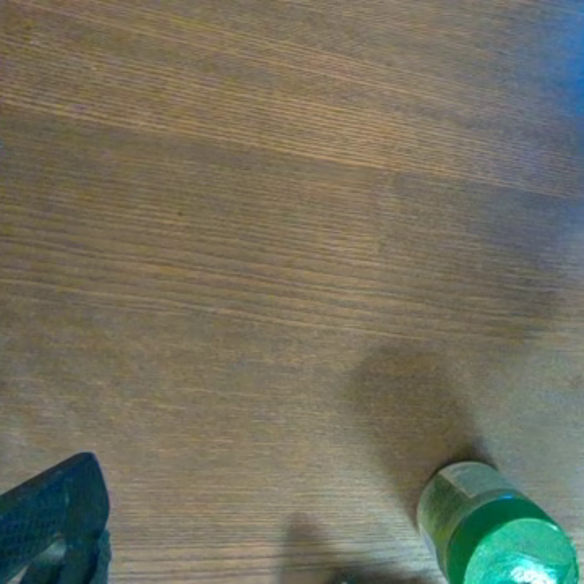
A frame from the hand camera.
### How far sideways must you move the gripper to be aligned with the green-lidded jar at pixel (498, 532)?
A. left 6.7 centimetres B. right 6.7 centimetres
B.

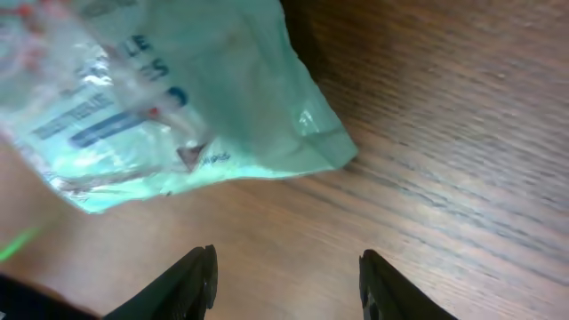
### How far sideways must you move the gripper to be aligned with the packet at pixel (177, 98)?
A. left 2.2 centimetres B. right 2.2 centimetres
A.

